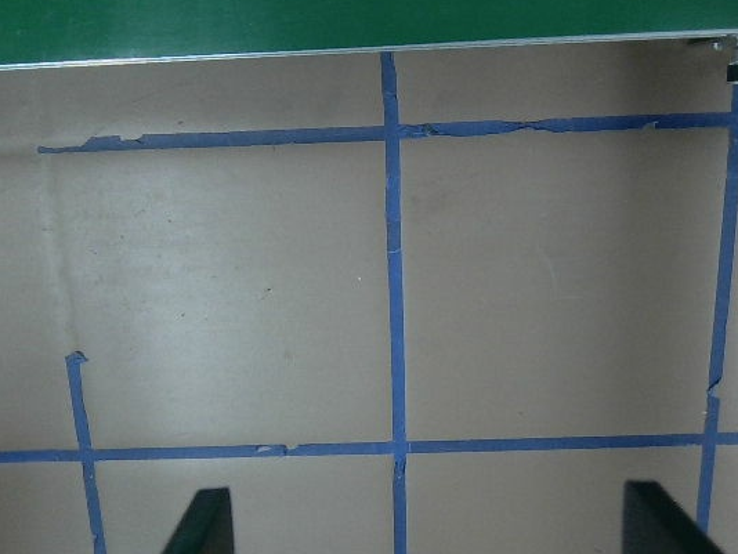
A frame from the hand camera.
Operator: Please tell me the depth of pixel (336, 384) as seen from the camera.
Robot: 494 mm
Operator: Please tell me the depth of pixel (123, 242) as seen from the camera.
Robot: 473 mm
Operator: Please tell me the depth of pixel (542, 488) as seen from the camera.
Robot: 510 mm
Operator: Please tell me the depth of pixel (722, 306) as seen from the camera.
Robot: 471 mm
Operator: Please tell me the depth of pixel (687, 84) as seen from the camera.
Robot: 435 mm
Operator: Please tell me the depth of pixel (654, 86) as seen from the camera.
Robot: 436 mm
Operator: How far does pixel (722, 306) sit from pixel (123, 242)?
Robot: 445 mm
